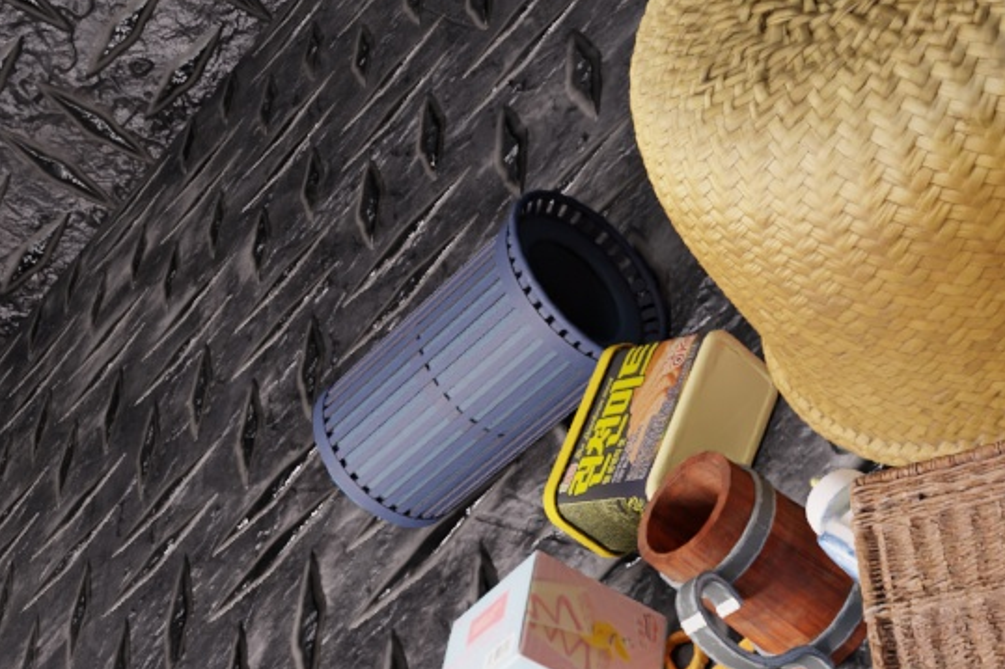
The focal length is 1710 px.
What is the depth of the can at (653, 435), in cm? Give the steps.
Edge pixels: (713, 330), (616, 557)
Real span ≈ 15.2 cm
Span in the image = sqrt((713 - 616)^2 + (557 - 330)^2) = 247 px
Distance from the camera = focal length * real span / span in the image = 1710 * 15.2 / 247 = 105.2 cm
